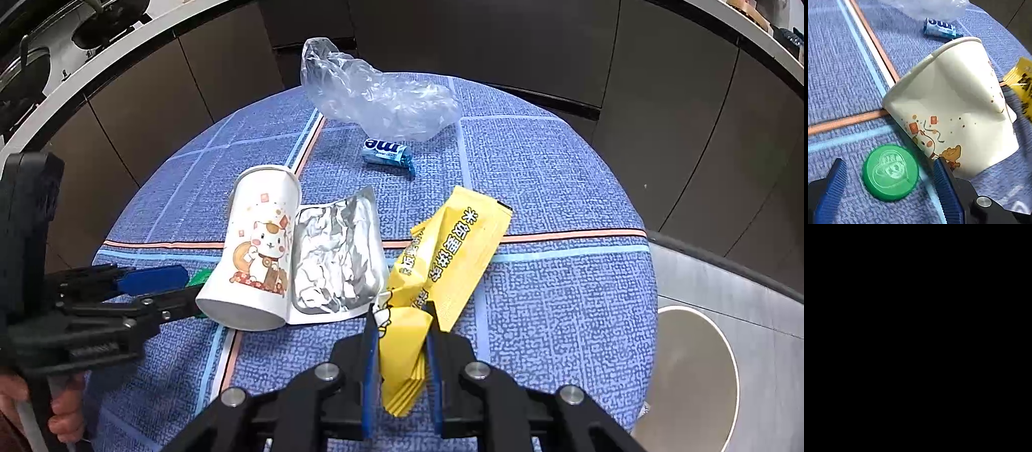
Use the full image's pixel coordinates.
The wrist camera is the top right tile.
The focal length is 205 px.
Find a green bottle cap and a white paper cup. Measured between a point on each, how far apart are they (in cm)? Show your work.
Green bottle cap: at (890, 177), depth ~ 12.5 cm
White paper cup: at (956, 117), depth ~ 12.3 cm
Offset across the image ~ 5.6 cm
Depth offset = 12.5 - 12.3 = 0.2 cm
Distance = sqrt(offset across the image**2 + depth offset**2) = sqrt(5.6**2 + 0.2**2) = 5.6 cm
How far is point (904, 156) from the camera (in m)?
0.134
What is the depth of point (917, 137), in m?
0.134
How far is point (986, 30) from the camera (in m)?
0.285
